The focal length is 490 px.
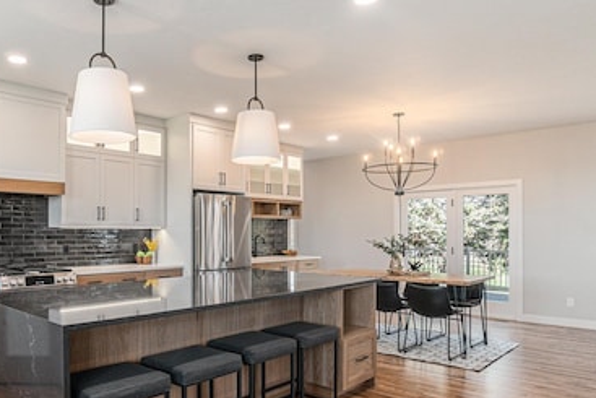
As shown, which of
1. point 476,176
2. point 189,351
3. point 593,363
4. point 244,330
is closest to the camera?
point 189,351

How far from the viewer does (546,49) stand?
4.12m

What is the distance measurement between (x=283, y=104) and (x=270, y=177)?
1.77 metres

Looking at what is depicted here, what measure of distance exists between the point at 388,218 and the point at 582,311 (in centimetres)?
282

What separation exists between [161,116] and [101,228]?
1.55m

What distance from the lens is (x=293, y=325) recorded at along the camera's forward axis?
346 centimetres

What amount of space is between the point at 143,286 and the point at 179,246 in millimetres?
2587

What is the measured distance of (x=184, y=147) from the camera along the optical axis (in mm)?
5692

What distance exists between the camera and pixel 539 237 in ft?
23.8

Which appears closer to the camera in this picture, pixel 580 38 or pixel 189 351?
pixel 189 351

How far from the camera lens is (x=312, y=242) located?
936 centimetres

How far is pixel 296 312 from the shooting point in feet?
12.3

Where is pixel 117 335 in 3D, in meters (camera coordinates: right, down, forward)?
(-0.97, 0.73, 2.47)

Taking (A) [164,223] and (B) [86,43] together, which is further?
(A) [164,223]

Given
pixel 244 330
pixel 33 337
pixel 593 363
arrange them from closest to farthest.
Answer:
1. pixel 33 337
2. pixel 244 330
3. pixel 593 363

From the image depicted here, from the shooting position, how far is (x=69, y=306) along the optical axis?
87.8 inches

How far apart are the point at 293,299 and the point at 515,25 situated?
238cm

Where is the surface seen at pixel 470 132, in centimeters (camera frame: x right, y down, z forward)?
(228, -89, 730)

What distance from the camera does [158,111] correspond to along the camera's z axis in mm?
5512

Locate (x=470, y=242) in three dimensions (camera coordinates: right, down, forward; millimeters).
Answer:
(2443, 667, 7688)

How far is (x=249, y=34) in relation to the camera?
139 inches

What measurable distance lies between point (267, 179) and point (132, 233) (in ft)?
6.97

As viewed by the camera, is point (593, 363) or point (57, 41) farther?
point (593, 363)
